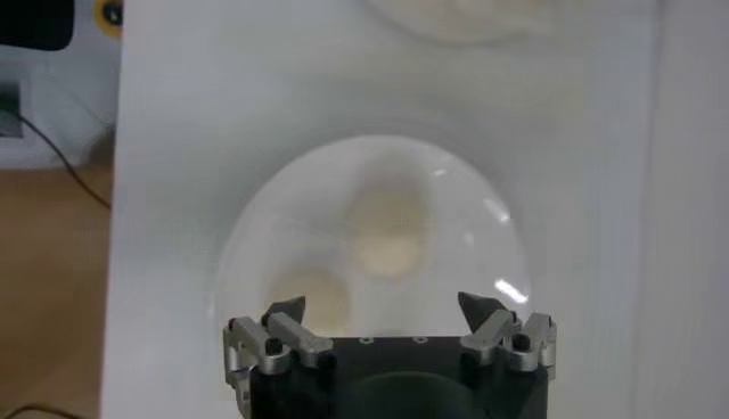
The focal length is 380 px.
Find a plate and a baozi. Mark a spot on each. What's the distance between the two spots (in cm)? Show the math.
Plate: at (478, 240), depth ≈ 39.8 cm
Baozi: at (387, 229), depth ≈ 36.9 cm
Difference in the image plane ≈ 9.9 cm
Depth difference = 39.8 - 36.9 = 2.9 cm
Distance = √(difference in the image plane² + depth difference²) = √(9.9² + 2.9²) = 10.3 cm
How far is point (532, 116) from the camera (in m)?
0.420
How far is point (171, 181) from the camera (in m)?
0.315
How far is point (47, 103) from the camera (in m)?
0.737
